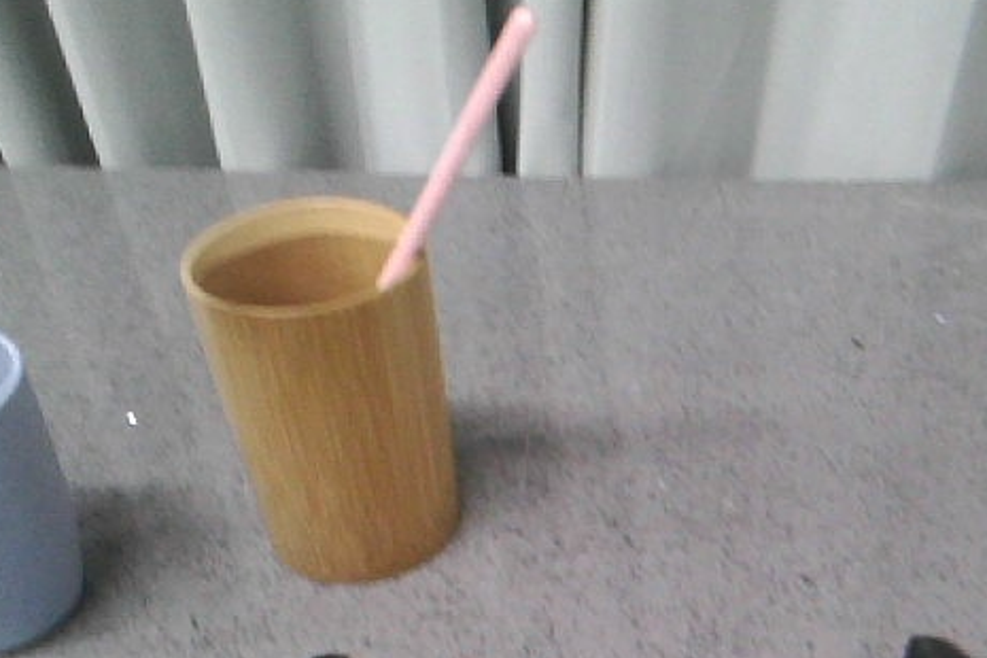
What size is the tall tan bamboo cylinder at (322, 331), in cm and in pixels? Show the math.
Real size ≈ 14.8 cm
Edges: (283, 202), (397, 571)
Size in pixels = sqrt((397 - 283)^2 + (571 - 202)^2) = 386 px
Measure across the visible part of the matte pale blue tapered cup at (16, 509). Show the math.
Real size ≈ 11.3 cm
Edges: (16, 349), (16, 648)
Size in pixels = 648 - 349 = 299 px
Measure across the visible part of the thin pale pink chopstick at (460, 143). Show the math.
Real size ≈ 10.1 cm
Edges: (387, 288), (529, 10)
Size in pixels = sqrt((529 - 387)^2 + (288 - 10)^2) = 312 px
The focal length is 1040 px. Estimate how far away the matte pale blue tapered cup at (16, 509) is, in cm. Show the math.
Depth = focal length * real size / size in pixels = 1040 * 11.3 / 299 = 39.3 cm
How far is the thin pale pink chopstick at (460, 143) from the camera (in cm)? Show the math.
Depth = focal length * real size / size in pixels = 1040 * 10.1 / 312 = 33.7 cm
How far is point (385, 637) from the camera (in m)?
0.397
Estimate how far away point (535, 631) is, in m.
0.401
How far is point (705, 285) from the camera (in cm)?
59.9
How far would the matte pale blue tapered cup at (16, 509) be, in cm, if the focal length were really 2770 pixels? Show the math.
Depth = focal length * real size / size in pixels = 2770 * 11.3 / 299 = 104.7 cm
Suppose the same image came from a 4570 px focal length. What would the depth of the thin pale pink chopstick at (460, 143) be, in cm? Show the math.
Depth = focal length * real size / size in pixels = 4570 * 10.1 / 312 = 147.9 cm
